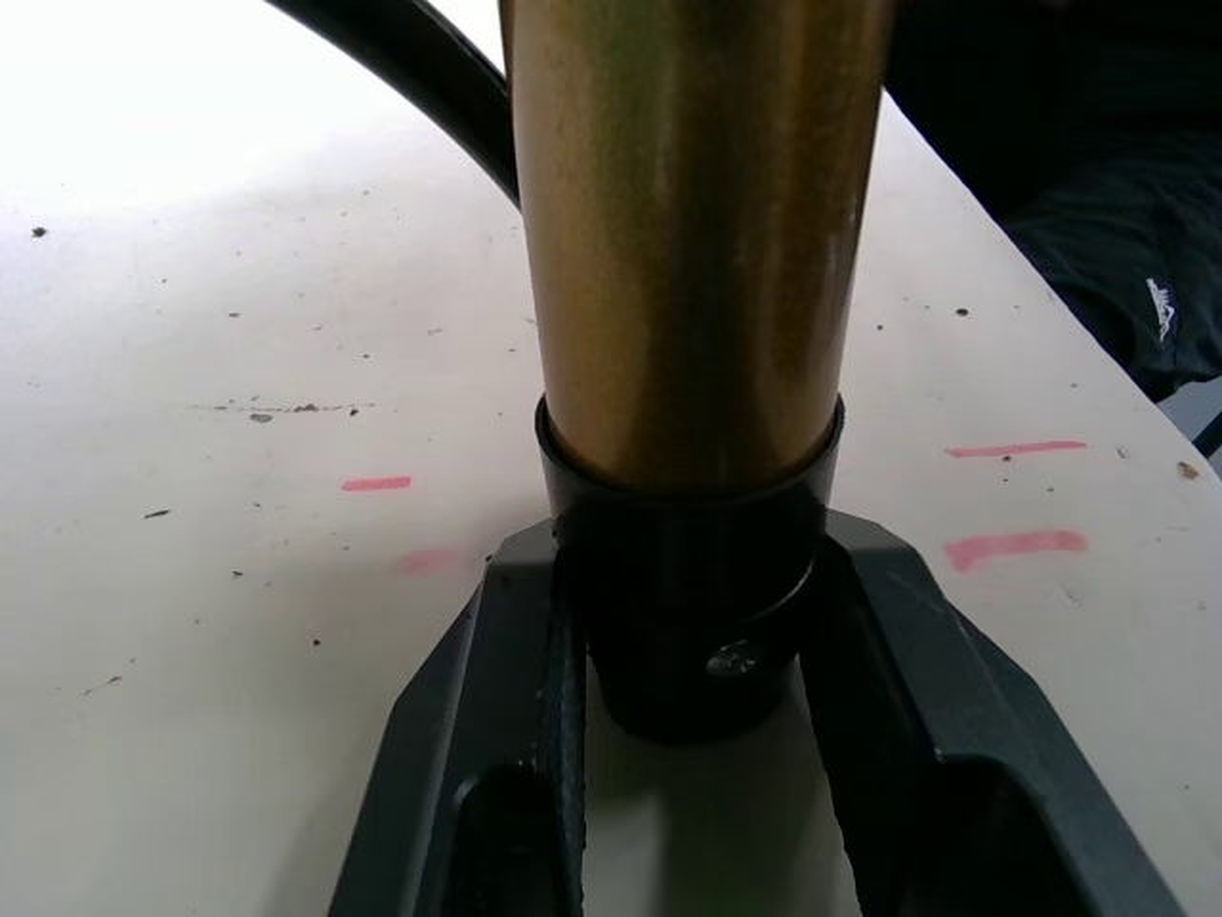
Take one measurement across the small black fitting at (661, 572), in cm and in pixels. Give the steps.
Actual size ≈ 2.5 cm
Opposite edges: (559, 572), (809, 574)
Size in pixels = √((809 − 559)² + (574 − 572)²) = 250 px
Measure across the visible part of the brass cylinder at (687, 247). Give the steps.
Actual size ≈ 2.6 cm
Opposite edges: (527, 247), (854, 247)
Size in pixels = 854 − 527 = 327 px
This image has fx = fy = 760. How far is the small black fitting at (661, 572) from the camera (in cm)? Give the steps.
Distance = focal length × actual size ÷ size in pixels = 760 × 2.5 ÷ 250 = 7.6 cm
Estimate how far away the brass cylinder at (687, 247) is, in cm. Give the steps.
Distance = focal length × actual size ÷ size in pixels = 760 × 2.6 ÷ 327 = 6.0 cm
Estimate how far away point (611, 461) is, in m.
0.066
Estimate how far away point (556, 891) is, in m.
0.063
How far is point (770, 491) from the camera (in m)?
0.066
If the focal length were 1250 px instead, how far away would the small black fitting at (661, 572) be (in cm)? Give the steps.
Distance = focal length × actual size ÷ size in pixels = 1250 × 2.5 ÷ 250 = 12.5 cm
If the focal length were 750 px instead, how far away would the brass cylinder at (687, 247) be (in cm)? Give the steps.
Distance = focal length × actual size ÷ size in pixels = 750 × 2.6 ÷ 327 = 6.0 cm
